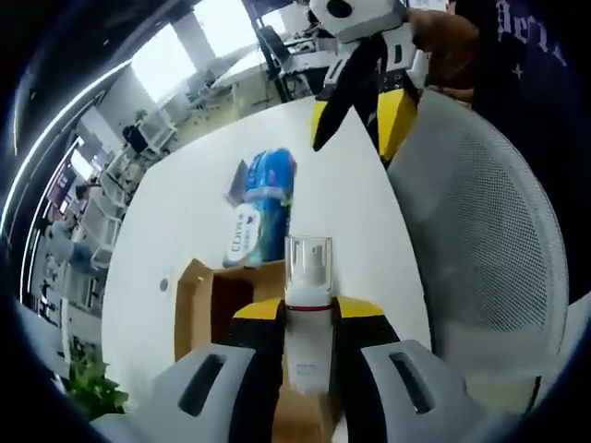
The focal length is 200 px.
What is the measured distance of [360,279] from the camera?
1.001 feet

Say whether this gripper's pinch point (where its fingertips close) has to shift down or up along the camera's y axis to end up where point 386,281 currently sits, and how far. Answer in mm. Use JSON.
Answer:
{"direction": "down", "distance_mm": 57}

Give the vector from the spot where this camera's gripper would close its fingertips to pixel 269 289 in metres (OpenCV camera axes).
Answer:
(-0.060, 0.083, 0.209)

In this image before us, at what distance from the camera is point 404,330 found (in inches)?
9.36

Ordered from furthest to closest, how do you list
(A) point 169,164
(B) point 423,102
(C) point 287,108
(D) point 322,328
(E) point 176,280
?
(A) point 169,164, (C) point 287,108, (E) point 176,280, (B) point 423,102, (D) point 322,328

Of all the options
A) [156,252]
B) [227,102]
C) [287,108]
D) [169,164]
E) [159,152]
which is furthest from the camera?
[227,102]

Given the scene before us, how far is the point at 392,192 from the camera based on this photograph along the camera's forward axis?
0.370m

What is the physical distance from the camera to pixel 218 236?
1.445 ft

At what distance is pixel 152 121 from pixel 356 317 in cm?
335.7

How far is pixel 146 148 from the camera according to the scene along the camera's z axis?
6.716 ft

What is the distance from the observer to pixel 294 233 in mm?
388

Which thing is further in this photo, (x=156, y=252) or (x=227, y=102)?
(x=227, y=102)

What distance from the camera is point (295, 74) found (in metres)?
0.663

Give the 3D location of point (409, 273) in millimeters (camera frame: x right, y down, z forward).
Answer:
(176, 97, 283)

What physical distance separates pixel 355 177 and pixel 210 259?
381 mm

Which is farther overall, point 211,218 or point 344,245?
point 211,218

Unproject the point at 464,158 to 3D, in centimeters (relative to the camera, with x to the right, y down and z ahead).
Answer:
(21.6, -7.7, 19.1)

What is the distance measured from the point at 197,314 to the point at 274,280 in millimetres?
205

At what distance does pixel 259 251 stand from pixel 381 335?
0.898 ft

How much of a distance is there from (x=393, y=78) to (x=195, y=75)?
469.3cm

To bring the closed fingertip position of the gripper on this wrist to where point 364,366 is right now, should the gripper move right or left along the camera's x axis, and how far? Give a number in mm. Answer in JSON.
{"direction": "right", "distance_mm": 23}

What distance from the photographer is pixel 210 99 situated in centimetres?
331.8

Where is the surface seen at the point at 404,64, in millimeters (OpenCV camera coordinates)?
(72, -107, 94)

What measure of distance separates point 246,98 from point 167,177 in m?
1.849

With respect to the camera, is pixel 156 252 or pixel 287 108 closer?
pixel 156 252

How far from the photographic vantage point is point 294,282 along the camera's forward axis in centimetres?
10.5

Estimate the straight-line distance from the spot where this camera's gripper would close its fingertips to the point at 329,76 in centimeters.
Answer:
19.8
